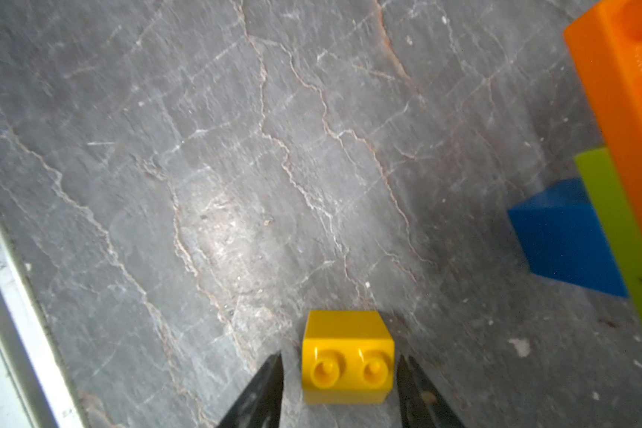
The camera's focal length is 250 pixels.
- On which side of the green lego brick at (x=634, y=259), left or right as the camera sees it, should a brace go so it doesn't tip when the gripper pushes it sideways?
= right
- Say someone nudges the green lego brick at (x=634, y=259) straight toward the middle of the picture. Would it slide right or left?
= left
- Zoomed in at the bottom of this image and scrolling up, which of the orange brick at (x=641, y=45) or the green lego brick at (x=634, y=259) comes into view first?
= the green lego brick
